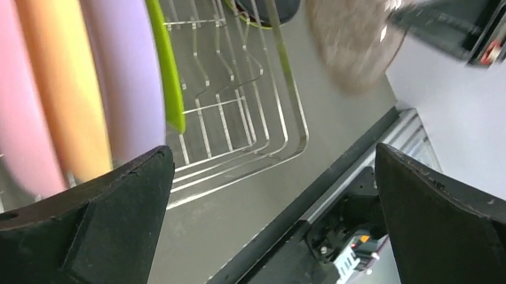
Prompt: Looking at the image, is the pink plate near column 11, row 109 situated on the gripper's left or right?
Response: Left

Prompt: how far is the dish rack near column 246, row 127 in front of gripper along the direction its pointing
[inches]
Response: 8.4 inches

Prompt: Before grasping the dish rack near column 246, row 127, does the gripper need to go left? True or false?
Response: True

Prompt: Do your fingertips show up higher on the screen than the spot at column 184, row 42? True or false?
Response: False

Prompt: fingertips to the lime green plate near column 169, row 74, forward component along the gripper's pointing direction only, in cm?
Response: 12.1 centimeters

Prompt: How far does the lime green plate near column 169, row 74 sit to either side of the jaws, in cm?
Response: 8.4 centimeters left

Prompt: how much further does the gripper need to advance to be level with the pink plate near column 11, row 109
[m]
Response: 0.028 meters

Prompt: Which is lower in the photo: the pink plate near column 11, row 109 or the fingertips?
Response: The fingertips

